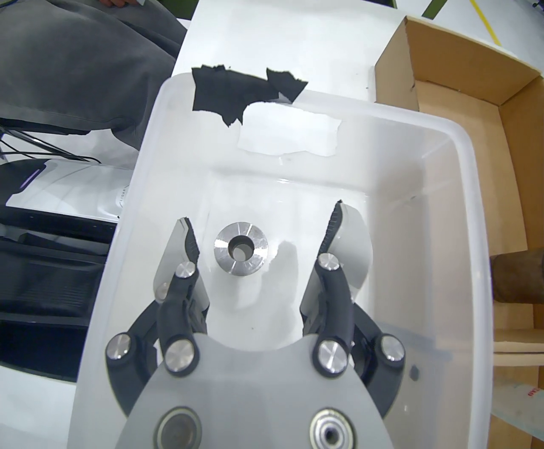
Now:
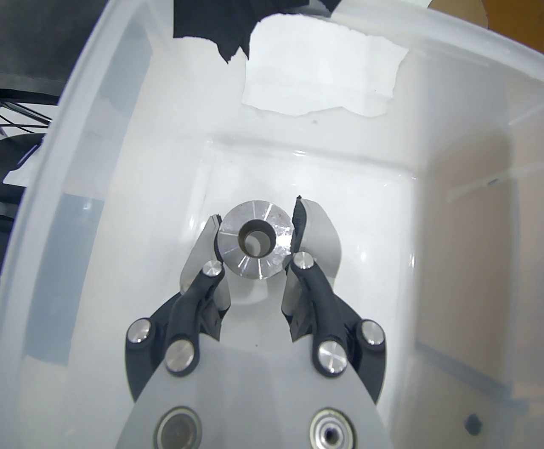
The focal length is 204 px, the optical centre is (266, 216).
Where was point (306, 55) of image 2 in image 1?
[279, 122]
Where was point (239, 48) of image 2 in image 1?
[237, 119]
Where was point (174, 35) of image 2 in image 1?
[193, 109]
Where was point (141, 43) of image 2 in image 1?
[173, 117]
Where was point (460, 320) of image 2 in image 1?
[399, 297]
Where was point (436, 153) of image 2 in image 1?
[378, 178]
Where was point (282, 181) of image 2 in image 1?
[267, 201]
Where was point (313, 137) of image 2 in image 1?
[289, 168]
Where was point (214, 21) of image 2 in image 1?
[220, 103]
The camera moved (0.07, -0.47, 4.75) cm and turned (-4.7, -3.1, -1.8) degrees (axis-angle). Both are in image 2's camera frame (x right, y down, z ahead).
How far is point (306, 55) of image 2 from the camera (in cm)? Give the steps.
Same point in image 1: (279, 122)
Lens distortion: too large to triangulate
Depth by eye ≈ 8.8 cm
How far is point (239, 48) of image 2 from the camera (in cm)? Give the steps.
Same point in image 1: (237, 119)
Lens distortion: too large to triangulate
Depth by eye ≈ 8.9 cm
